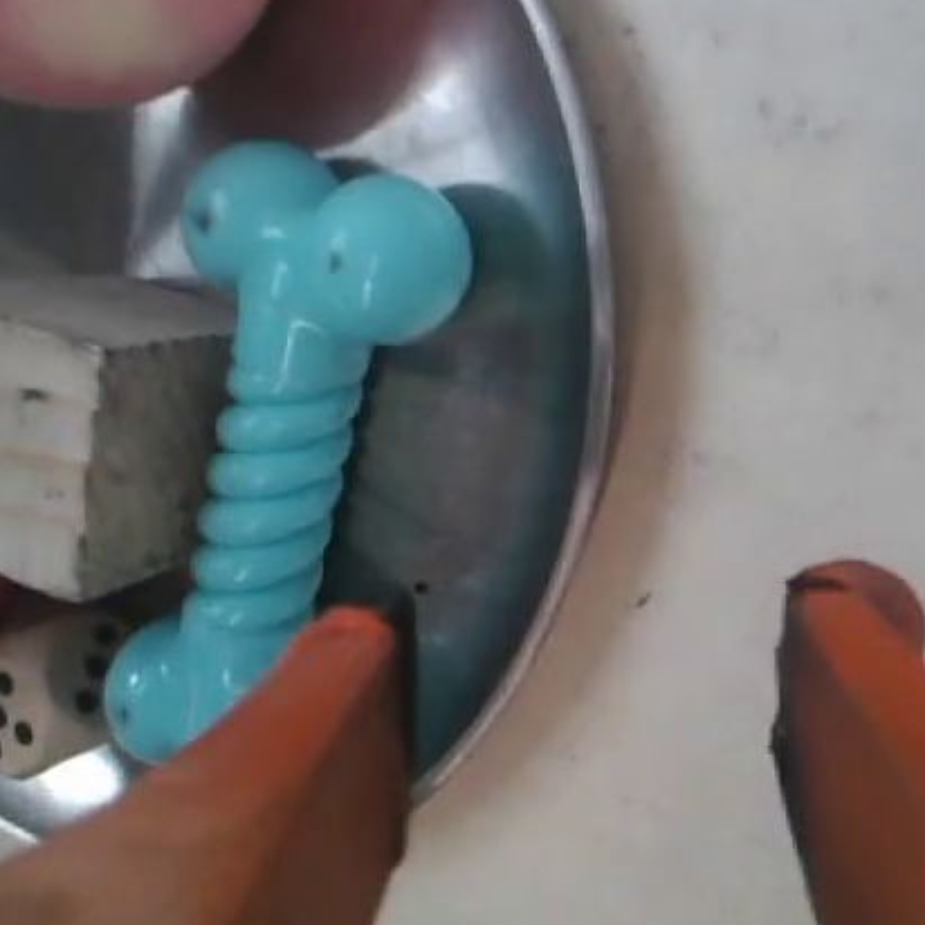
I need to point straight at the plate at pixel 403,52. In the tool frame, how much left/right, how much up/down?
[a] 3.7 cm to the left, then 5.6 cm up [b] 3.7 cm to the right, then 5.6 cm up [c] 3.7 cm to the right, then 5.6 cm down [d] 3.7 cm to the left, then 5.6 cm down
[a]
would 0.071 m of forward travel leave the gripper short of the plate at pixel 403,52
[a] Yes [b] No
[a]
